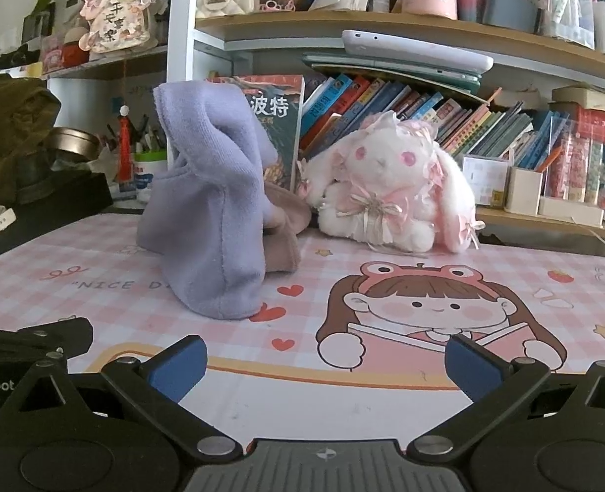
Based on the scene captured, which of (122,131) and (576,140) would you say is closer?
(576,140)

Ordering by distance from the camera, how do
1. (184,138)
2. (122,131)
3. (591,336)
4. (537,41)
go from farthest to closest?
(122,131) → (537,41) → (591,336) → (184,138)

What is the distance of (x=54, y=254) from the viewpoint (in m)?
0.426

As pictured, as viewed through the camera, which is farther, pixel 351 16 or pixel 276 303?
pixel 351 16

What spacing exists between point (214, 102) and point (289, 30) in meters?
0.434

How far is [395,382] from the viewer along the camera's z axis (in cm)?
22.5

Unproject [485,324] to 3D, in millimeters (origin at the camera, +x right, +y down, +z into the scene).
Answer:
(158, 68, 289)

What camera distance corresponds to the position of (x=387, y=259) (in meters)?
0.439

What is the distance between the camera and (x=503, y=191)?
541 millimetres

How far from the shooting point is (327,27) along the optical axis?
0.514 m

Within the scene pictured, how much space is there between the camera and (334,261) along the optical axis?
426 mm

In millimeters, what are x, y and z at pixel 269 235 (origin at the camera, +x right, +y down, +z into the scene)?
(-34, -11, 374)

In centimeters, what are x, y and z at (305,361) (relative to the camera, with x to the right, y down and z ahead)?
(0.2, 7.9, 24.7)

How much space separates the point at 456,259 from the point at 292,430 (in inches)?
13.10

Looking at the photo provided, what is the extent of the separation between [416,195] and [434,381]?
10.49 inches

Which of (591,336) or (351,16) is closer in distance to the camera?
(591,336)

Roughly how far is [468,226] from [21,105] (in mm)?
786

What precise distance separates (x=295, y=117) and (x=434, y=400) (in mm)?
416

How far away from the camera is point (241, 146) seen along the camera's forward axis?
0.816ft

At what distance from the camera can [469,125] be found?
21.55 inches

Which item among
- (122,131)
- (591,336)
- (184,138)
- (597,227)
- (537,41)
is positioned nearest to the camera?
(184,138)

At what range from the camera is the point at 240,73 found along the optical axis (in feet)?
2.569

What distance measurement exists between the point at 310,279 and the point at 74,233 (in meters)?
0.403
